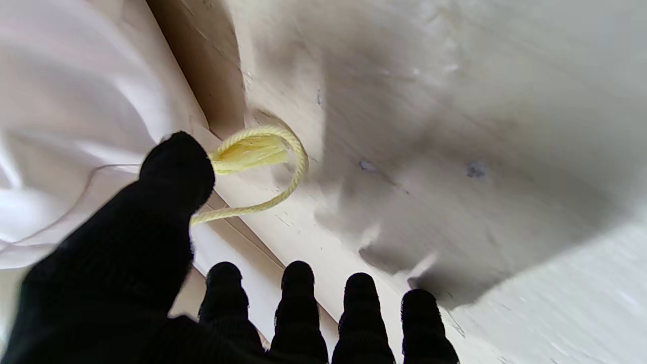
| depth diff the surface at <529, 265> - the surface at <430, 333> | -0.024m |
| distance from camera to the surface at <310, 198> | 0.191m |
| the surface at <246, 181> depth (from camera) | 0.297m |
